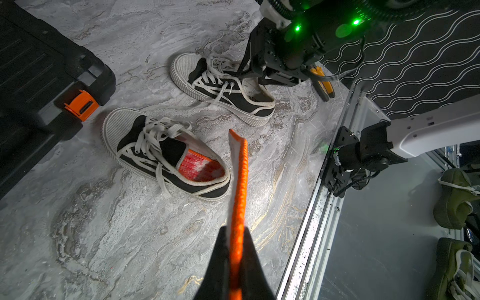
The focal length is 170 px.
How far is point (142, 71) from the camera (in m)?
0.359
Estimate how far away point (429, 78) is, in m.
0.485
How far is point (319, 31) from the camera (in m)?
0.214
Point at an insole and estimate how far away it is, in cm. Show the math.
Location: (199, 166)
Opposite edges: (197, 181), (207, 157)
Size in pixels = √((207 − 197)² + (181 − 157)²) = 26 px
Real size ≈ 4.3 cm
Distance = focal length × real size ÷ size in pixels = 170 × 4.3 ÷ 26 = 28.1 cm
